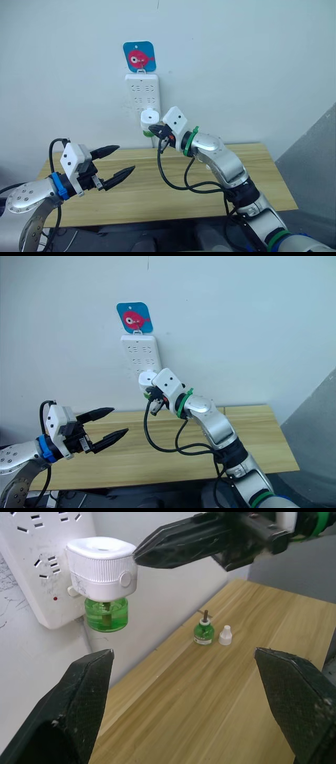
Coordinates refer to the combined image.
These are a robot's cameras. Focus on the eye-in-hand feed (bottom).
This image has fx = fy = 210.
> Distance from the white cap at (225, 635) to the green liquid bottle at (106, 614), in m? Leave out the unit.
0.288
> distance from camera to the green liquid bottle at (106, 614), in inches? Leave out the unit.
7.9
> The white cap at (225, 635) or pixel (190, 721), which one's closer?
pixel (190, 721)
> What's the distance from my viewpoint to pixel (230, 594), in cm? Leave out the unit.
58.1
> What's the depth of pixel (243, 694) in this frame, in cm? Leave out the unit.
34.8
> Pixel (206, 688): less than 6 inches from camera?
No.
